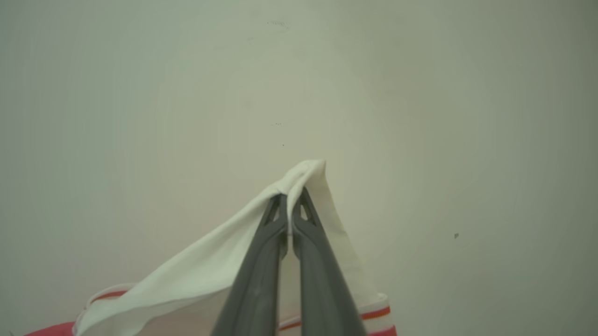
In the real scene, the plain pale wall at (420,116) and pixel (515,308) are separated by 28 cm, point to point.
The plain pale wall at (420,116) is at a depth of 29 cm.
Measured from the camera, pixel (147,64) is 27 cm away.
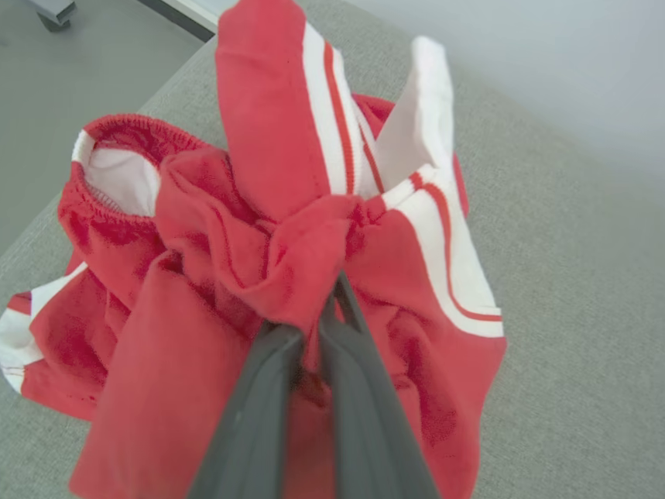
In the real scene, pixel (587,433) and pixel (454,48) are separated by 39 cm, point to point.
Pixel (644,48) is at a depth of 36 cm.
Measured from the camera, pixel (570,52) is 39 cm away.
